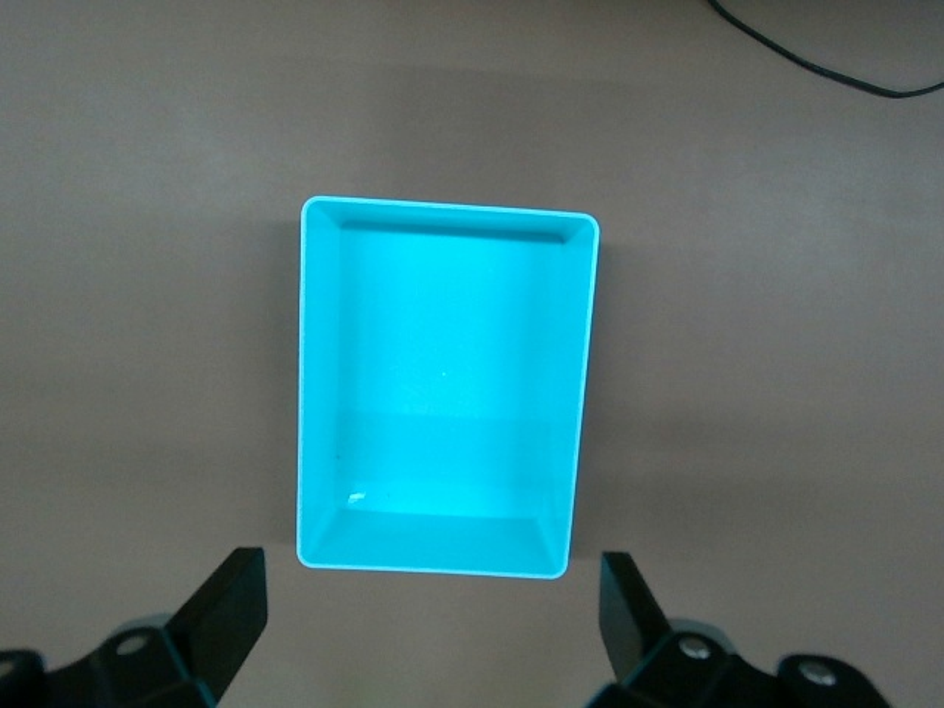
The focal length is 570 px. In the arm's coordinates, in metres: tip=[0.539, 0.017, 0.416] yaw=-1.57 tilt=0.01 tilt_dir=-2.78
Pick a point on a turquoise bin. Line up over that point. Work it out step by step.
Turquoise bin: at (444, 313)
Going straight down, the gripper lands at: (458, 364)
Offset right in the picture ~ -0.013 m
Offset up in the picture ~ 0.051 m
Picture right, in the arm's axes = (cos(yaw), sin(yaw)) = (cos(-1.57), sin(-1.57)) = (0.001, -1.000)
Picture up, in the arm's axes = (-sin(yaw), cos(yaw)) = (1.000, 0.001)
Move = offset right * picture right + offset up * picture up = -0.013 * (0.001, -1.000) + 0.051 * (1.000, 0.001) = (0.051, 0.013) m
Goal = tip + move = (0.539, 0.017) + (0.051, 0.013) = (0.590, 0.030) m
Distance to move = sqrt(0.051**2 + 0.013**2) = 0.053 m
Lined up to begin with (within 0.02 m)? 0.053 >= 0.02, so no
